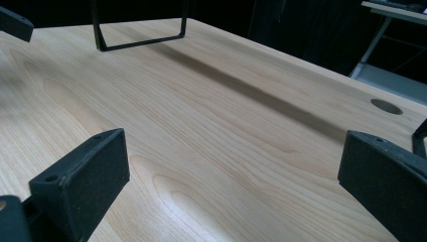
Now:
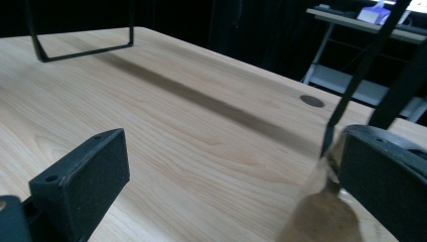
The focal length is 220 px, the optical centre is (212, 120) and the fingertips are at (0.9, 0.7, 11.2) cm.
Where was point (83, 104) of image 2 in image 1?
[144, 97]
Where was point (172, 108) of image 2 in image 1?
[235, 106]
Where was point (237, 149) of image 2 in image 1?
[315, 159]
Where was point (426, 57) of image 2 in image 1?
out of view
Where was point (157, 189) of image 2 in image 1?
[237, 202]
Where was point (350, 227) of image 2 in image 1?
out of view
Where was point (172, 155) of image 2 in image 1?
[246, 162]
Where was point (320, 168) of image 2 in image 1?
out of view
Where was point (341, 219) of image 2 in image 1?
out of view
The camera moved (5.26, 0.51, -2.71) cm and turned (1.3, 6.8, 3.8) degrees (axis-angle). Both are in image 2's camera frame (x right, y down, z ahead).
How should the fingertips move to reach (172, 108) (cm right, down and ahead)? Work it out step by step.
Match in image 1: (235, 106)
Lens distortion: small
Without the rotation = (235, 106) rotated by (-1.3, -6.8, -3.8) degrees = (208, 110)
Disparity in x = 208 − 172 = 36 px
Pixels from centre = 208 − 212 = -4 px
Depth = (focal length × move right − pixels from centre × move ahead) ÷ disparity = (220 × 5.26 − (-4) × (-2.71)) ÷ 36 = (1157.2 − 10.84) ÷ 36 = 1146.36 ÷ 36 = 31.8 cm
Right of the camera = (x − centre x) × depth ÷ focal length = (172 − 212) × 31.8 ÷ 220 = -5.8 cm
Down from the camera = (y − centre y) × depth ÷ focal length = (108 − 120) × 31.8 ÷ 220 = -1.7 cm
From the fingertips = (right, down, depth) − fingertips = (-5.8, -1.7, 31.8) − (0.9, 0.7, 11.2) = (-6.7, -2.4, 20.6) cm
If I closed now, would that point be between the fingertips? no
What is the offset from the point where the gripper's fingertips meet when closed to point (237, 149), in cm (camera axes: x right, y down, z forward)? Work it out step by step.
Match in image 1: (315, 159)
Lens distortion: small
Without the rotation = (315, 159) rotated by (-1.3, -6.8, -3.8) degrees = (287, 156)
Disparity in x = 287 − 237 = 50 px
Pixels from centre = 287 − 212 = 75 px
Depth = (focal length × move right − pixels from centre × move ahead) ÷ disparity = (220 × 5.26 − 75 × (-2.71)) ÷ 50 = (1157.2 − (-203.25)) ÷ 50 = 1360.45 ÷ 50 = 27.2 cm
Right of the camera = (x − centre x) × depth ÷ focal length = (237 − 212) × 27.2 ÷ 220 = 3.1 cm
Down from the camera = (y − centre y) × depth ÷ focal length = (149 − 120) × 27.2 ÷ 220 = 3.6 cm
From the fingertips = (right, down, depth) − fingertips = (3.1, 3.6, 27.2) − (0.9, 0.7, 11.2) = (2.2, 2.9, 16.0) cm
If I closed now, would that point be between the fingertips? no
